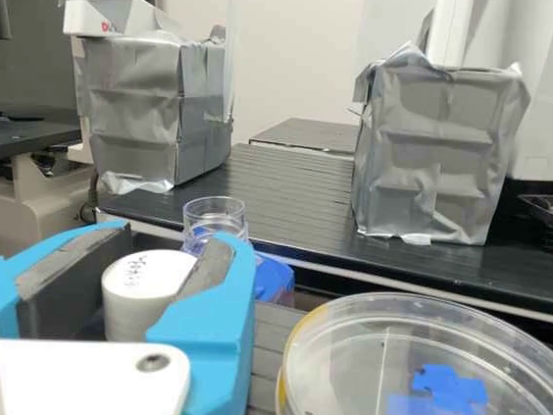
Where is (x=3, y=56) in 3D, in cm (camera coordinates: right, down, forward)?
(-60.3, -33.5, 97.8)

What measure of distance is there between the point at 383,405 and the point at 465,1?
0.744 feet

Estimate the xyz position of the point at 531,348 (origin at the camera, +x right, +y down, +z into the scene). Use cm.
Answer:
(8.5, 4.7, 14.1)

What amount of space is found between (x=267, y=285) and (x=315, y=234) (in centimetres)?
6.1

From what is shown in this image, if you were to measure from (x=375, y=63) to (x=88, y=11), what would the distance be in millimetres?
213

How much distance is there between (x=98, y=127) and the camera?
36.1 cm

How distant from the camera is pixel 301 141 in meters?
0.573

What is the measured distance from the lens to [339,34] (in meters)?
0.878

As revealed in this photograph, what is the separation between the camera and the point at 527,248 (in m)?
0.284

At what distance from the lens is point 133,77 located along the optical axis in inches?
13.32

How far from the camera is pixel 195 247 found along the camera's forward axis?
22.5cm

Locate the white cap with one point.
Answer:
(140, 290)

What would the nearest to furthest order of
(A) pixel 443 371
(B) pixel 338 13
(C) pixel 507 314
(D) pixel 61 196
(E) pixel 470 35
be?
(A) pixel 443 371, (C) pixel 507 314, (E) pixel 470 35, (D) pixel 61 196, (B) pixel 338 13

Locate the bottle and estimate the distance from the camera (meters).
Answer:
(215, 216), 0.226 meters

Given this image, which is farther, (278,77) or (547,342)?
(278,77)

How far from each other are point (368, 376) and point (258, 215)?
194 mm

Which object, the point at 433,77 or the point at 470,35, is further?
the point at 470,35

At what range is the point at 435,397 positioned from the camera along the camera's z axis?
125mm

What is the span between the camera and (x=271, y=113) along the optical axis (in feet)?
3.185
